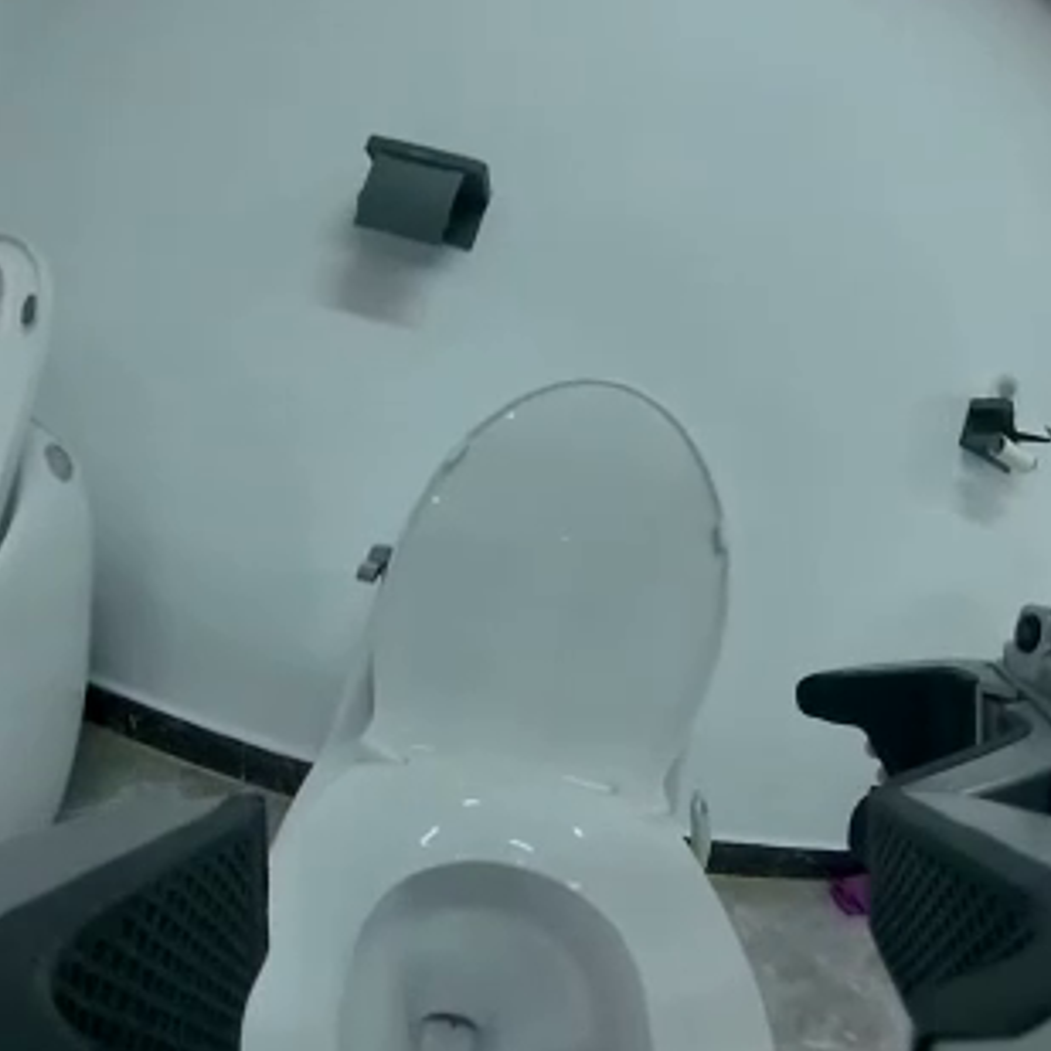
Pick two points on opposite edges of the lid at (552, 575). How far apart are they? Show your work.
Physical size ≈ 34.6 cm
Opposite edges: (394, 548), (726, 606)
Size in the image = √((726 - 394)² + (606 - 548)²) = 337 px
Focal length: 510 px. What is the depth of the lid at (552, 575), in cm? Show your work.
Depth = focal length · physical size / size in the image = 510 · 34.6 / 337 = 52.4 cm
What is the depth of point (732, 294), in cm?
76.8
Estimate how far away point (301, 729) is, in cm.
81.5
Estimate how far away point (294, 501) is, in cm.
75.2
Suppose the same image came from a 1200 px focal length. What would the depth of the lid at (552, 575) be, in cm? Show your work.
Depth = focal length · physical size / size in the image = 1200 · 34.6 / 337 = 123.2 cm
